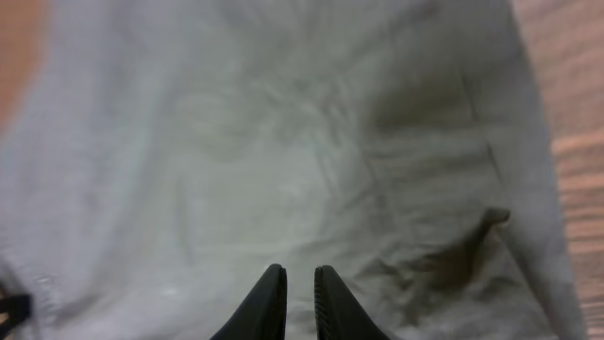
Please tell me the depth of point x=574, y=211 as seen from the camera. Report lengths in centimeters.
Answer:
12.6 cm
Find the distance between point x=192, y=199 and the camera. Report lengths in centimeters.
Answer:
20.3 cm
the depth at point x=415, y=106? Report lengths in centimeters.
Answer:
13.7 cm
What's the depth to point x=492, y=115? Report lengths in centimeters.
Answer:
12.7 cm
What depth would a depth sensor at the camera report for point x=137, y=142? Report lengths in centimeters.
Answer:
20.7 cm
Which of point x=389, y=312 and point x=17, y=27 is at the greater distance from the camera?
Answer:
Point x=17, y=27
